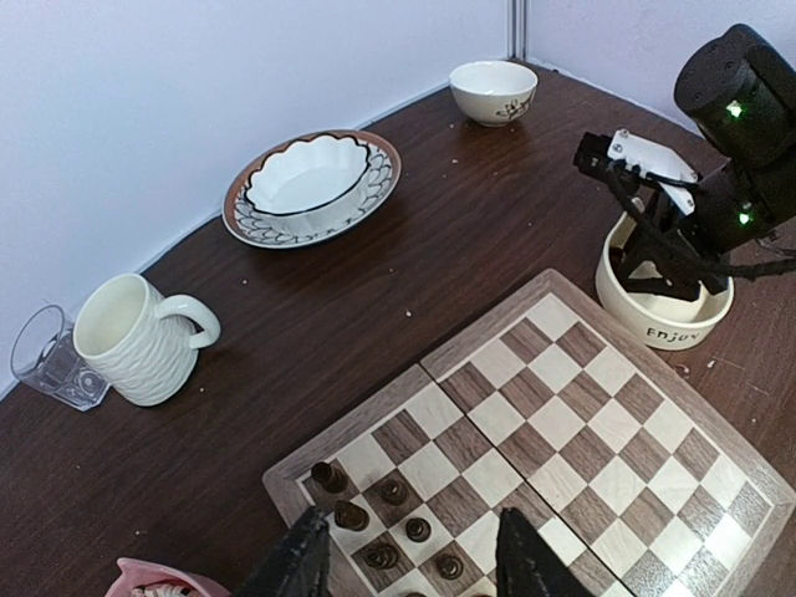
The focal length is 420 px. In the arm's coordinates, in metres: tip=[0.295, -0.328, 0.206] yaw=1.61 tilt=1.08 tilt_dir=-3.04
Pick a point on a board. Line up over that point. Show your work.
Board: pixel (542, 413)
Going straight down, the gripper lands at: (444, 561)
Error right in the image ≈ 0.071 m
Error up in the image ≈ 0.095 m
Image right, in the arm's axes = (cos(yaw), sin(yaw)) = (cos(1.61), sin(1.61)) = (-0.039, 0.999)
Image up, in the arm's axes = (-sin(yaw), cos(yaw)) = (-0.999, -0.039)
Move = error right × image right + error up × image up = 0.071 × (-0.039, 0.999) + 0.095 × (-0.999, -0.039) = (-0.098, 0.067) m
New position = tip + move = (0.295, -0.328) + (-0.098, 0.067) = (0.197, -0.261) m
Length of the move = √((-0.098)² + 0.067²) = 0.119 m
Lined up to begin with (within 0.02 m)? 0.119 ≥ 0.02, so no
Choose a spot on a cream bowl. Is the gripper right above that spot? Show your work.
Cream bowl: pixel (307, 185)
Going straight down, the gripper lands at: (444, 561)
Error right in the image ≈ -0.141 m
Error up in the image ≈ 0.381 m
Image right, in the arm's axes = (cos(yaw), sin(yaw)) = (cos(1.61), sin(1.61)) = (-0.039, 0.999)
Image up, in the arm's axes = (-sin(yaw), cos(yaw)) = (-0.999, -0.039)
Move = error right × image right + error up × image up = -0.141 × (-0.039, 0.999) + 0.381 × (-0.999, -0.039) = (-0.375, -0.156) m
New position = tip + move = (0.295, -0.328) + (-0.375, -0.156) = (-0.080, -0.484) m
Length of the move = √((-0.375)² + (-0.156)²) = 0.406 m
Lined up (within 0.02 m)? 0.406 ≥ 0.02, so no
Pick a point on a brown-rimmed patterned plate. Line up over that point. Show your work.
Brown-rimmed patterned plate: pixel (246, 224)
Going straight down, the gripper lands at: (444, 561)
Error right in the image ≈ -0.194 m
Error up in the image ≈ 0.309 m
Image right, in the arm's axes = (cos(yaw), sin(yaw)) = (cos(1.61), sin(1.61)) = (-0.039, 0.999)
Image up, in the arm's axes = (-sin(yaw), cos(yaw)) = (-0.999, -0.039)
Move = error right × image right + error up × image up = -0.194 × (-0.039, 0.999) + 0.309 × (-0.999, -0.039) = (-0.301, -0.206) m
New position = tip + move = (0.295, -0.328) + (-0.301, -0.206) = (-0.006, -0.534) m
Length of the move = √((-0.301)² + (-0.206)²) = 0.365 m
Lined up to begin with (within 0.02 m)? 0.365 ≥ 0.02, so no
